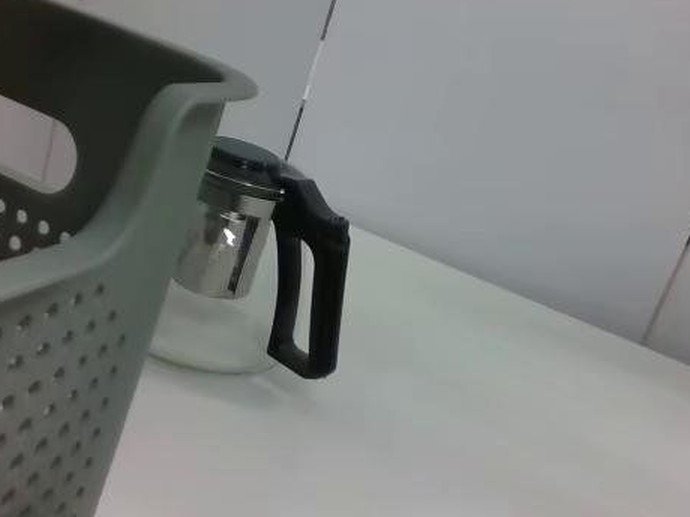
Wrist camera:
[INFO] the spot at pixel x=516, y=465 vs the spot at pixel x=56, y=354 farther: The spot at pixel x=516, y=465
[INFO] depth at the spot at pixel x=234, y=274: 51.2 cm
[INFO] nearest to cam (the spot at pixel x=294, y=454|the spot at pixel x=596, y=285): The spot at pixel x=294, y=454
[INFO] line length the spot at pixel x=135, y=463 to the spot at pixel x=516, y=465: 22.8 cm
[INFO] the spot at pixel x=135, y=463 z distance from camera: 40.9 cm
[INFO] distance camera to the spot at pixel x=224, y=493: 40.9 cm
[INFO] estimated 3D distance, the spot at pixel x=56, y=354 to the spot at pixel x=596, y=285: 72.5 cm
